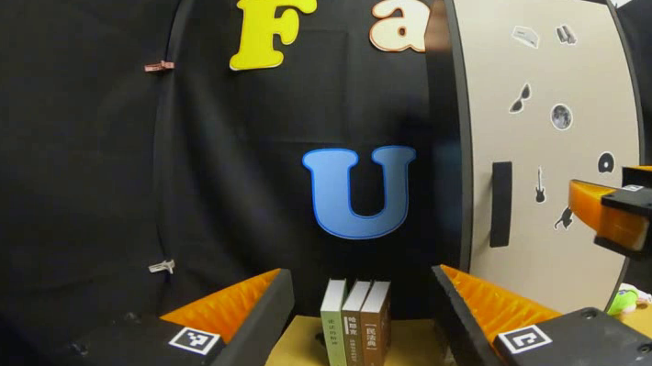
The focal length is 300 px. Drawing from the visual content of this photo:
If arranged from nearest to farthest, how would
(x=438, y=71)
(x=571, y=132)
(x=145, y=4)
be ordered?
(x=571, y=132), (x=438, y=71), (x=145, y=4)

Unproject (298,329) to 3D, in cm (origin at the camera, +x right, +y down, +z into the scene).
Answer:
(-9.5, 51.5, 79.2)

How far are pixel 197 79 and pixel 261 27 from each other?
0.270m

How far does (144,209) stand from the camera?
0.717 metres

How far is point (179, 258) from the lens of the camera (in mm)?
804

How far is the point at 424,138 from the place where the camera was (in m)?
0.779

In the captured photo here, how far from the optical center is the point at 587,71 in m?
0.302

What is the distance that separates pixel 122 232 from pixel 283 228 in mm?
461

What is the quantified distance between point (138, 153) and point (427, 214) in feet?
2.752

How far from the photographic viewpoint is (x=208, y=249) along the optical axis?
82.9 centimetres

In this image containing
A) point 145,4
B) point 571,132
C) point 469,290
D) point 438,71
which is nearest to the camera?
point 469,290

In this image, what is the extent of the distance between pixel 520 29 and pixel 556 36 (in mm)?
73

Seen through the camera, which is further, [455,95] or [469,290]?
[455,95]

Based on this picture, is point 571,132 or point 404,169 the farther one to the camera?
point 404,169

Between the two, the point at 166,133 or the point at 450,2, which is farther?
the point at 166,133

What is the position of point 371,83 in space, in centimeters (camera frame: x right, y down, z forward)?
(12.7, -31.8, 78.0)

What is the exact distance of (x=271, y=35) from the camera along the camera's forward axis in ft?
2.534

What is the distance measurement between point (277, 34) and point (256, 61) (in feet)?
0.389

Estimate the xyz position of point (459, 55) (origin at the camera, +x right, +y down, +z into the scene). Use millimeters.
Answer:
(199, -212, 366)

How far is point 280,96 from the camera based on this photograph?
80.0 centimetres

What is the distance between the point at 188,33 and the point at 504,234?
41.39 inches

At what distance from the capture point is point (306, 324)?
2.710ft

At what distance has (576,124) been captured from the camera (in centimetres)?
32.4
